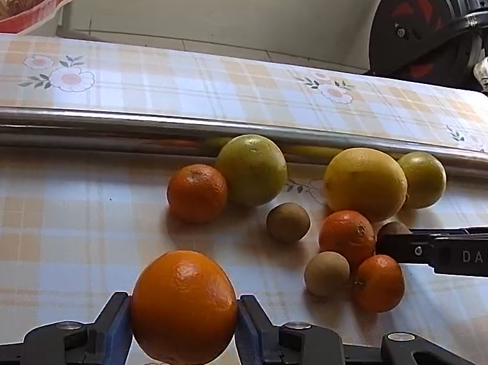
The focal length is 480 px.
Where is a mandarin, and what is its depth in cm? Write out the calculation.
Location: (197, 192)
Endpoints: (166, 194), (228, 194)
Apparent size = 228 - 166 = 62 px
Real size ≈ 3.8 cm
Depth = focal length × real size / apparent size = 480 × 3.8 / 62 = 29.4 cm
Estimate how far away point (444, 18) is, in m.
1.079
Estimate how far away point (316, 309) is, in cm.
27.7
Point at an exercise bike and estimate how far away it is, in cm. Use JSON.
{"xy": [445, 16], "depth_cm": 107.5}
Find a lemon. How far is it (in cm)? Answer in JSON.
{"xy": [365, 183], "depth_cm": 30.7}
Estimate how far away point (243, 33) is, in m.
1.505
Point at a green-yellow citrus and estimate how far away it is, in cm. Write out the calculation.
Location: (251, 168)
Endpoints: (239, 136), (266, 203)
Apparent size = √((266 - 239)² + (203 - 136)²) = 72 px
Real size ≈ 4.7 cm
Depth = focal length × real size / apparent size = 480 × 4.7 / 72 = 31.3 cm
